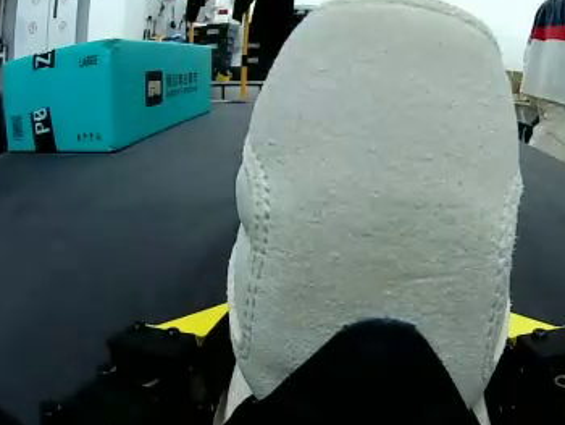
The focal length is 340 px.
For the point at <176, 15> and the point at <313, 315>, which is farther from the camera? The point at <176, 15>
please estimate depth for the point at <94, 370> Approximately 0.120 m
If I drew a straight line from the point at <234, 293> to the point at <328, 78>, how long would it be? Approximately 0.050 m
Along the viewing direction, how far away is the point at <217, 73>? Approximately 2.764 m
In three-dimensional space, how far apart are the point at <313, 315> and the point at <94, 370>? Approximately 0.115 m
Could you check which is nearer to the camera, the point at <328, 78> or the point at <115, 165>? The point at <328, 78>
